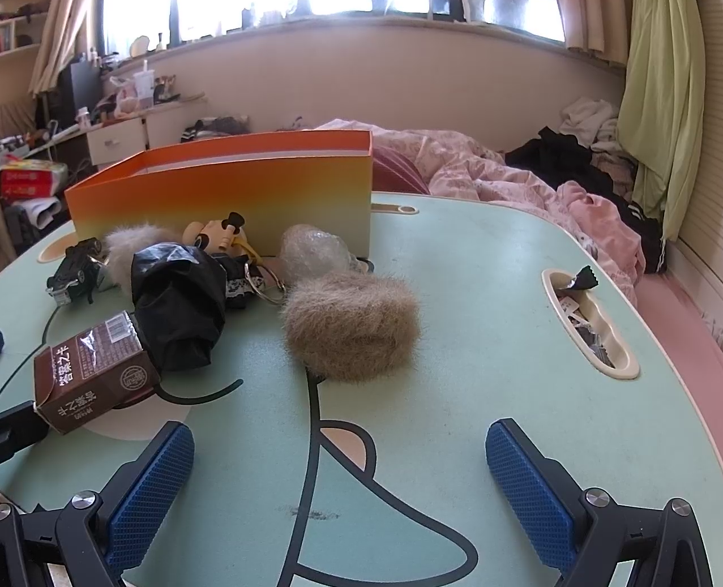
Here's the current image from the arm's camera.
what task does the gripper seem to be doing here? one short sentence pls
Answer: It seems to be getting ready to pick up one of the small items on the table, maybe the fuzzy brown one.
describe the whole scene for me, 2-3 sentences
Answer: An open gripper with blue textured pads is over a pale green table with black line art on it. On the table are a fuzzy brown object, a small brown box, a black plastic bag, some keychain-like items and a larger orange-yellow box. Behind it is a messy bedroom with a pink bed, piled clothes, a cluttered desk and windows.
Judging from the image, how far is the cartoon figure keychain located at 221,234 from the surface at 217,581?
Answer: 0.173 m.
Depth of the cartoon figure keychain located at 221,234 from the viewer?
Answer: 0.188 m.
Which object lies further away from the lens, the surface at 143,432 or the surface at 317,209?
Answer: The surface at 317,209.
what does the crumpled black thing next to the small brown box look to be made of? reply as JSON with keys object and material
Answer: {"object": "crumpled black bag", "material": "plastic"}
